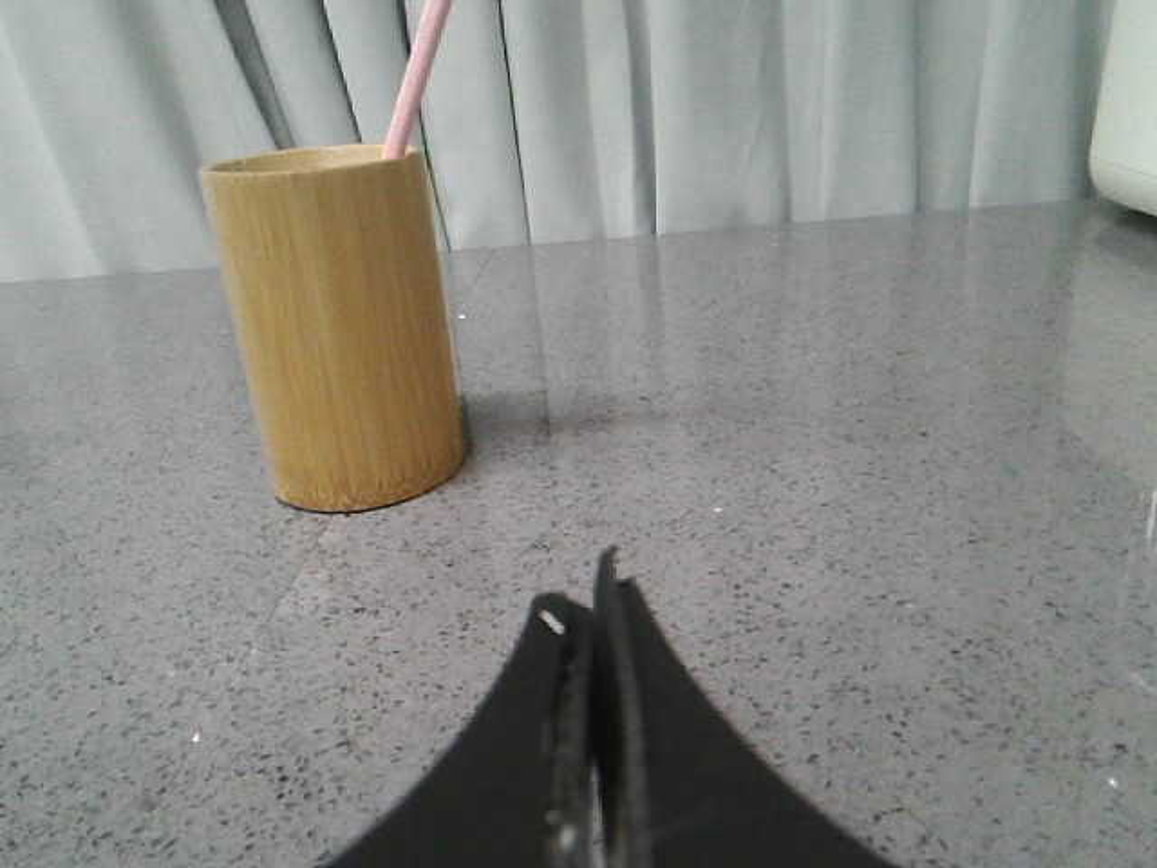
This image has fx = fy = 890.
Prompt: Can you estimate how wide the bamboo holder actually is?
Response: 7.7 centimetres

